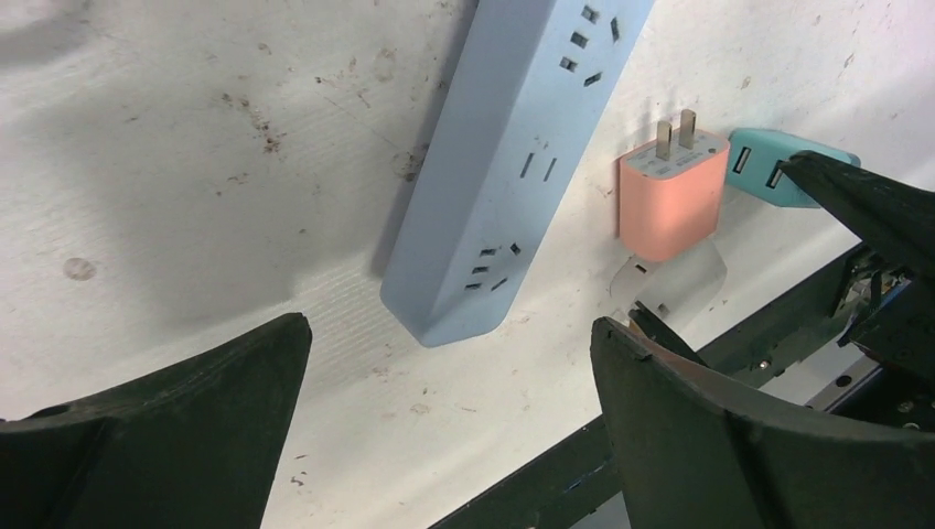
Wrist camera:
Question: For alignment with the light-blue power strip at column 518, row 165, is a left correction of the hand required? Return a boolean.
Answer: False

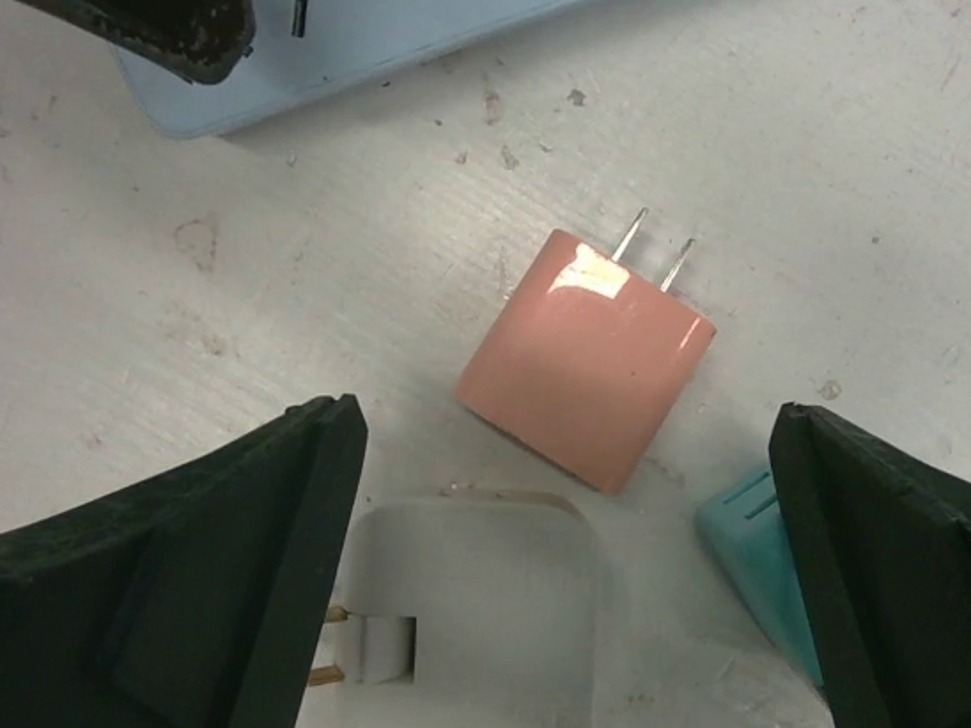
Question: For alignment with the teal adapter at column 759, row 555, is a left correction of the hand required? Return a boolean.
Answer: False

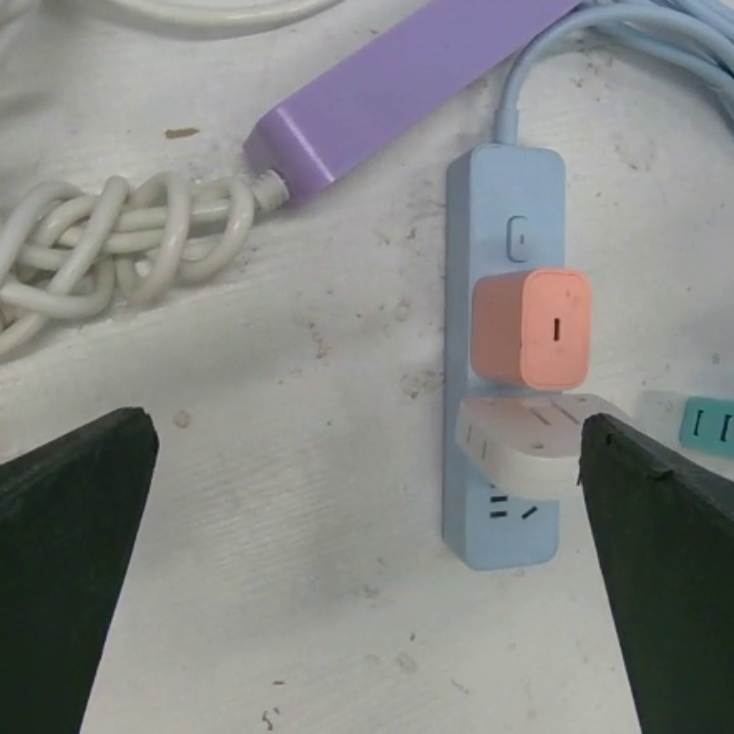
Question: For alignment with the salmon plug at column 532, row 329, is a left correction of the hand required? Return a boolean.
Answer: False

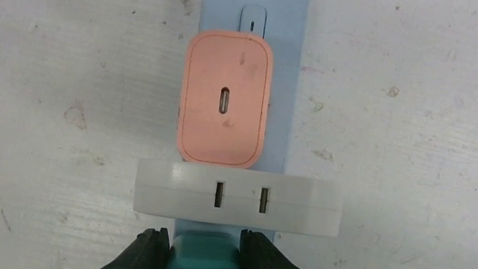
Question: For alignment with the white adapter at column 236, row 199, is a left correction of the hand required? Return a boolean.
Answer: False

